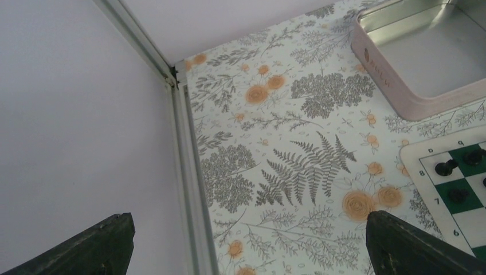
Input: What's the distance from my viewpoint to the board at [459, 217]? (Unit: mm)
Output: 290 millimetres
Input: Which way, and how far, should the hand shift sideways to be centered on the board? (Unit: mm)
Output: 251 millimetres right
